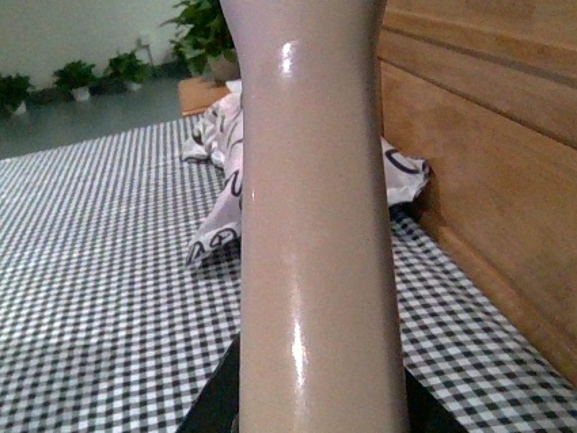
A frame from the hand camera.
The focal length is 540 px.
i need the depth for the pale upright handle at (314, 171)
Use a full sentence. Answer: The pale upright handle at (314, 171) lies at roughly 8.4 cm from the camera.
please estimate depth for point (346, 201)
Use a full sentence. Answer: The depth of point (346, 201) is 8.2 cm.
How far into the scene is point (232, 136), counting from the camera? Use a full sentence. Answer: The distance from the camera to point (232, 136) is 101.6 cm.
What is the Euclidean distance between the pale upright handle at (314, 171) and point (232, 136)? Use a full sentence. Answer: The pale upright handle at (314, 171) and point (232, 136) sit about 95.0 cm from each other.
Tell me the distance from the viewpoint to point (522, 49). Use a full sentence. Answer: Point (522, 49) lies at roughly 55.5 cm from the camera.
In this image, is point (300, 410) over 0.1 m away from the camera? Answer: no
